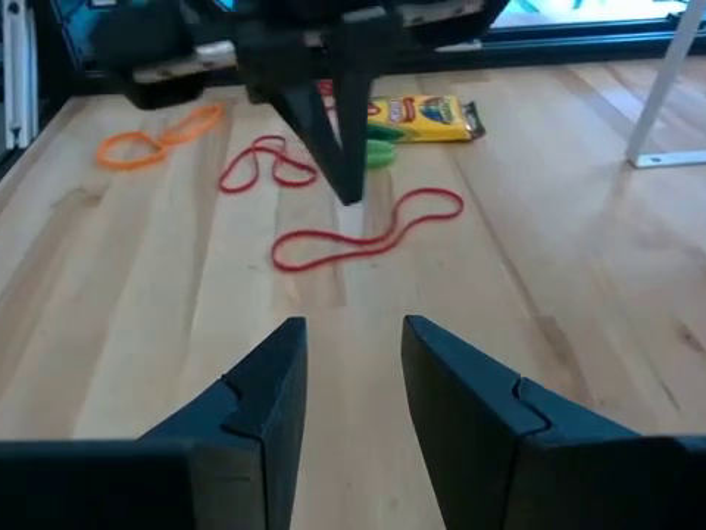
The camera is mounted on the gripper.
Q1. Farther one, the crayon box at [421, 114] or the spot at pixel [72, 387]? Answer in a sentence.
A1. Out of the crayon box at [421, 114] and the spot at pixel [72, 387], the one further from the camera is the crayon box at [421, 114].

Q2. How far from the spot at pixel [72, 387] is the crayon box at [421, 114] (metres)? Answer in a sentence.
A2. The Euclidean distance from the crayon box at [421, 114] to the spot at pixel [72, 387] measures 0.336 metres.

Q3. Depth to the spot at pixel [443, 460], please. Give it in metres. Answer in a sentence.
A3. Looking through the camera, the spot at pixel [443, 460] is about 0.085 metres away.

Q4. Checking: how far is the spot at pixel [458, 28] from my camera right now (metres)? Answer in a sentence.
A4. Measured from the camera, the spot at pixel [458, 28] is 0.248 metres away.

Q5. Next: the spot at pixel [575, 109] or the spot at pixel [655, 461], which is closer to the camera? Answer in a sentence.
A5. Between the spot at pixel [575, 109] and the spot at pixel [655, 461], the one closer to the camera is the spot at pixel [655, 461].

Q6. i need the depth for the spot at pixel [358, 277]
Give it in metres. Use a full sentence.
A6. The camera's distance to the spot at pixel [358, 277] comes out to 0.289 metres.

